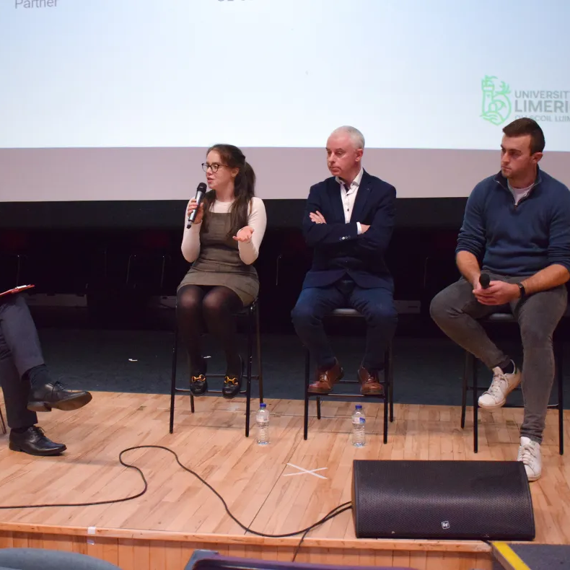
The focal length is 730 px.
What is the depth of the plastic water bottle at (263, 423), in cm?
276.4
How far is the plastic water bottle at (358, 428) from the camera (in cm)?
269.9
